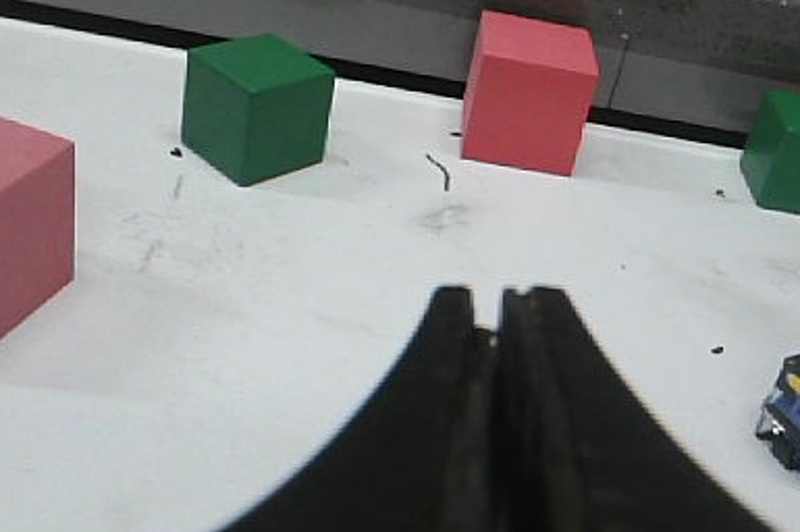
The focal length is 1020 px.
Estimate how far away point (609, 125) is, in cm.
60.0
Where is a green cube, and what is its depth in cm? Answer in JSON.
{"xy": [256, 102], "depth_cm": 43.8}
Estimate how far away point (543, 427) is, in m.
0.092
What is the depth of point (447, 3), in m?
0.557
